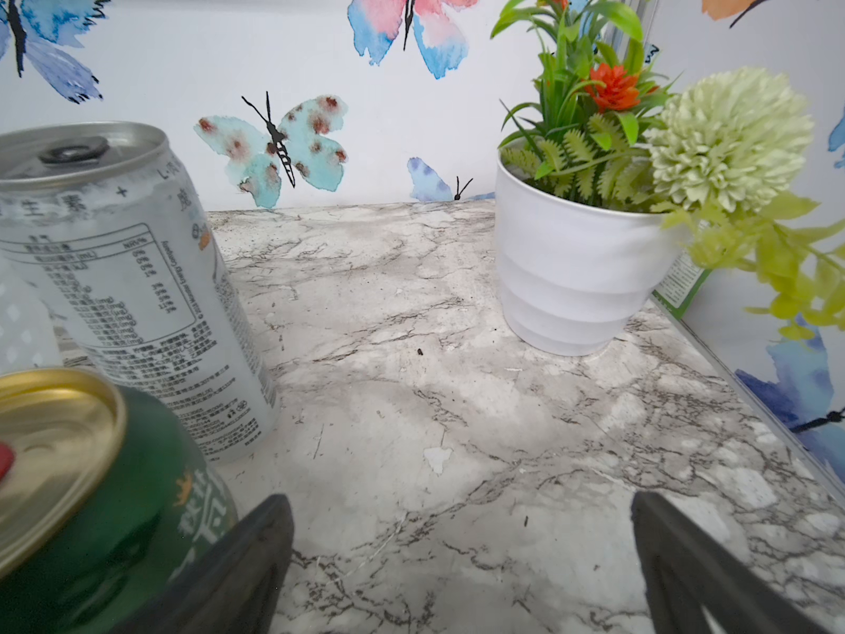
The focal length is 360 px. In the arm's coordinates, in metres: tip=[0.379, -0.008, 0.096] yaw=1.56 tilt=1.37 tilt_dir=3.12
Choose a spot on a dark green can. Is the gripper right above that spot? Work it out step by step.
Dark green can: at (87, 500)
Where the gripper would land: (443, 619)
Error right in the image: about -0.074 m
Error up in the image: about -0.010 m, after correcting for the viewing angle (in raw pixels, the point is above the landing spot)
Image right, in the arm's axes = (cos(yaw), sin(yaw)) = (cos(1.56), sin(1.56)) = (0.011, 1.000)
Image up, in the arm's axes = (-sin(yaw), cos(yaw)) = (-1.000, 0.011)
Move = error right * image right + error up * image up = -0.074 * (0.011, 1.000) + (-0.010) * (-1.000, 0.011) = (0.009, -0.074) m
Target = tip + move = (0.379, -0.008) + (0.009, -0.074) = (0.388, -0.082) m
Distance to move = sqrt(0.009^2 + (-0.074)^2) = 0.075 m
Lined up (within 0.02 m)? 0.075 >= 0.02, so no
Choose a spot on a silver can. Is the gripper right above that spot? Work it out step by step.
Silver can: at (80, 196)
Where the gripper would land: (443, 619)
Error right in the image: about -0.113 m
Error up in the image: about 0.056 m
Image right, in the arm's axes = (cos(yaw), sin(yaw)) = (cos(1.56), sin(1.56)) = (0.011, 1.000)
Image up, in the arm's axes = (-sin(yaw), cos(yaw)) = (-1.000, 0.011)
Move = error right * image right + error up * image up = -0.113 * (0.011, 1.000) + 0.056 * (-1.000, 0.011) = (-0.057, -0.112) m
Target = tip + move = (0.379, -0.008) + (-0.057, -0.112) = (0.322, -0.120) m
Distance to move = sqrt((-0.057)^2 + (-0.112)^2) = 0.126 m
Lined up (within 0.02 m)? 0.126 >= 0.02, so no
